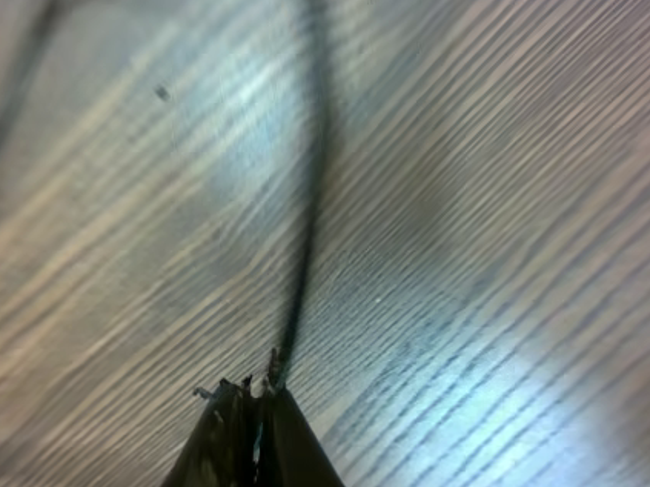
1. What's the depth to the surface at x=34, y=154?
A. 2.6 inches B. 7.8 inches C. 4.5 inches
B. 7.8 inches
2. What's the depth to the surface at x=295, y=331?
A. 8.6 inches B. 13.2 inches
A. 8.6 inches
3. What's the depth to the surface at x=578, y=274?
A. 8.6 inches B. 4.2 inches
A. 8.6 inches
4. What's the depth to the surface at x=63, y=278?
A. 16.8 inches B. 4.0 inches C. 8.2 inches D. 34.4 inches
C. 8.2 inches
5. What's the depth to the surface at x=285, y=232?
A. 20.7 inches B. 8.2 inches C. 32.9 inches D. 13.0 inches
B. 8.2 inches
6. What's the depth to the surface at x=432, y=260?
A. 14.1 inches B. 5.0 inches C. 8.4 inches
C. 8.4 inches
